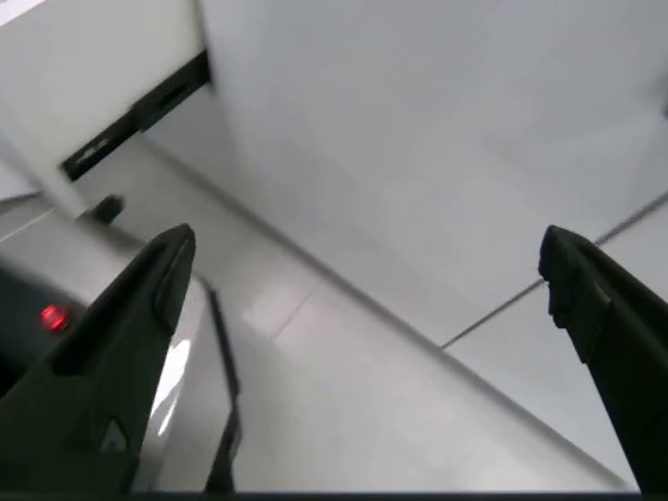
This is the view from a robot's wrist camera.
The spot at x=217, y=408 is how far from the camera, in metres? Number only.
0.473
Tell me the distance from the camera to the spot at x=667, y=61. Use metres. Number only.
0.221
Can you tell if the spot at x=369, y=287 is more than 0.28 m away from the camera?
yep
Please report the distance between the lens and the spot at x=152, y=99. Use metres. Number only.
0.447
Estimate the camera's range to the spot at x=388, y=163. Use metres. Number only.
0.406
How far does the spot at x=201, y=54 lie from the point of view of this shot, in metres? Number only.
0.467
